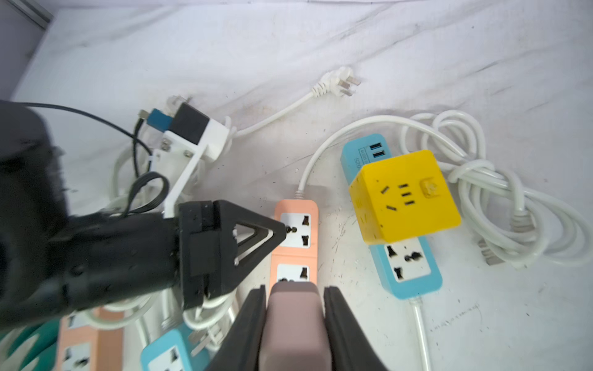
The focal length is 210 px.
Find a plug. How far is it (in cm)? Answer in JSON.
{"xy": [336, 81], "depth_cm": 27.5}
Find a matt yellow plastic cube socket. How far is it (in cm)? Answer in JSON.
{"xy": [402, 200], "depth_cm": 16.0}
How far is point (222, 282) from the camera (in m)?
0.159
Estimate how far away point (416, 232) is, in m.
0.153
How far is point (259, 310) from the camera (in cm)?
8.0
